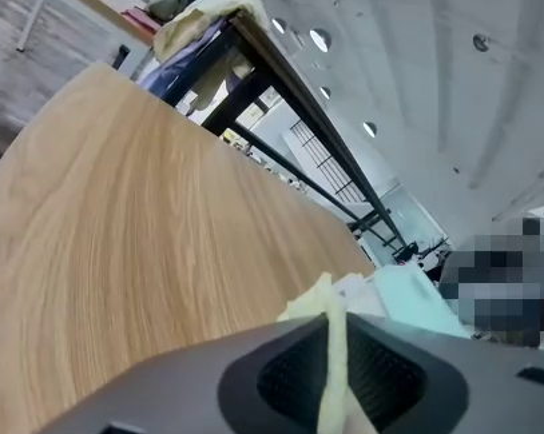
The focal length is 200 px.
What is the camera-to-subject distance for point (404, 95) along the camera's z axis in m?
3.765

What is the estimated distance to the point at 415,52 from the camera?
2.479 m

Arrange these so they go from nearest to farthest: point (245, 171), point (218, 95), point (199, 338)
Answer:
point (199, 338) → point (245, 171) → point (218, 95)

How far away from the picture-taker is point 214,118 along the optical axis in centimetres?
57.9

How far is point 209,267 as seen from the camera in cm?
24.7

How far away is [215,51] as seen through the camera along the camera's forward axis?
432mm

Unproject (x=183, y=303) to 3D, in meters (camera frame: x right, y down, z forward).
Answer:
(-0.089, 0.084, 0.193)

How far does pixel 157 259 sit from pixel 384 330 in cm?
21.1

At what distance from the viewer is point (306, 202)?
768 millimetres

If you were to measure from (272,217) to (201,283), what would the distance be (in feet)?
0.864

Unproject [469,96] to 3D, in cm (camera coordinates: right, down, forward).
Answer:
(327.9, -219.3, 208.2)

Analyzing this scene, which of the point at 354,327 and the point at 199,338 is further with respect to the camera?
the point at 199,338

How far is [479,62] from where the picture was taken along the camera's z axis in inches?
57.82

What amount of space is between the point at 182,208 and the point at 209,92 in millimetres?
505

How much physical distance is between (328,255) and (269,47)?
59.9cm

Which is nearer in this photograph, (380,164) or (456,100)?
(456,100)

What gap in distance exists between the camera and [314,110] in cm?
62.4

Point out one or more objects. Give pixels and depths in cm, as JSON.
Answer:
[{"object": "pale-yellow cloth", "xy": [334, 367], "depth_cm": 8.9}]
